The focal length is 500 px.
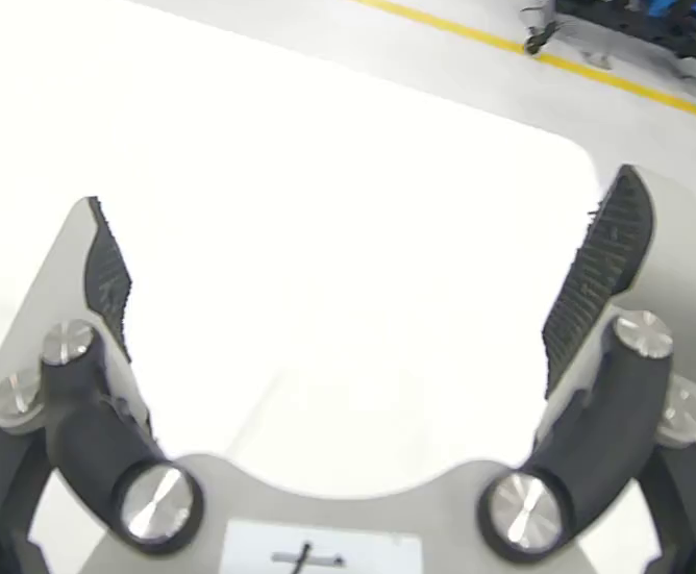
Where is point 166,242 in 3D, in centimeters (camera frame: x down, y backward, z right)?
(-2.8, -30.9, -11.1)

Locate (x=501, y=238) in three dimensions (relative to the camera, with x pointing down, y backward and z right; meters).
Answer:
(-0.037, -0.373, 0.115)

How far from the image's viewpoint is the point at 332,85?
0.41 metres

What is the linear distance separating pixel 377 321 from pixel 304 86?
0.707 ft

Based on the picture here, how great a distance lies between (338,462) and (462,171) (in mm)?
238

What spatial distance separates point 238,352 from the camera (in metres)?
0.29

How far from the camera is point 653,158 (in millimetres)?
1658

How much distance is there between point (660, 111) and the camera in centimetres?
182.5

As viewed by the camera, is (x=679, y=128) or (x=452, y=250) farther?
(x=679, y=128)

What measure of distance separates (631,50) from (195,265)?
7.886 feet

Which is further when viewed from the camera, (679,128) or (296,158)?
(679,128)

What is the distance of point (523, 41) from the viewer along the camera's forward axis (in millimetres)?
1893

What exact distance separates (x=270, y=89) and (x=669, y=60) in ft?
7.76

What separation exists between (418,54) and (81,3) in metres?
1.51

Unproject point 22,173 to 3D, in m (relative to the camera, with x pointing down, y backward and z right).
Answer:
(-0.071, -0.305, -0.213)

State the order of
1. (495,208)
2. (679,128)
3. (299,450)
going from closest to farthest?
(299,450) → (495,208) → (679,128)

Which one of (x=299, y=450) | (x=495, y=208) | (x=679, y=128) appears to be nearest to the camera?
(x=299, y=450)

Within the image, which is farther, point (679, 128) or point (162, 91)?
point (679, 128)

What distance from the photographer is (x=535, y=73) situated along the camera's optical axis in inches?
70.37

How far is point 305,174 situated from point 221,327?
0.13 metres

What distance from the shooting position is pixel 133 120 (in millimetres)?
346

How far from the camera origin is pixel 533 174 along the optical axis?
1.361 feet

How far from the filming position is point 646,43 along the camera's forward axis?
82.51 inches
